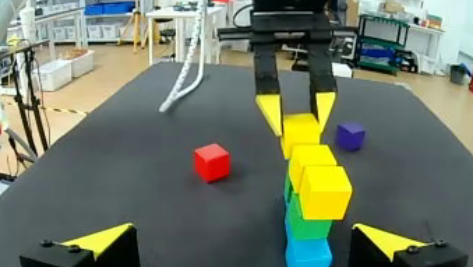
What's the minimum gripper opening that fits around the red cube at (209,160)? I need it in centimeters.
About 4 centimeters.

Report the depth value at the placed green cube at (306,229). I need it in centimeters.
About 22 centimeters.

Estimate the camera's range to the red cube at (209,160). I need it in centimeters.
About 32 centimeters.

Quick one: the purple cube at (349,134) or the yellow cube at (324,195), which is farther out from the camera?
The purple cube.

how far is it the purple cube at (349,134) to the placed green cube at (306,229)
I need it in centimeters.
About 22 centimeters.

